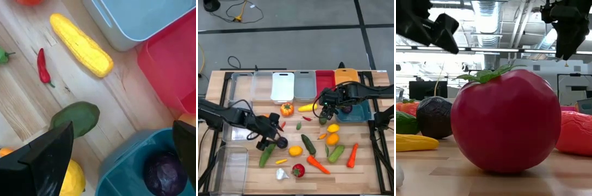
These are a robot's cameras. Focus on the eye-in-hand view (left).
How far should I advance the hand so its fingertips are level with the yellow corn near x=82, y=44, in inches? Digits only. 6.7
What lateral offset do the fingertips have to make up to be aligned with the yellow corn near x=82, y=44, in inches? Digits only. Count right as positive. -1.8
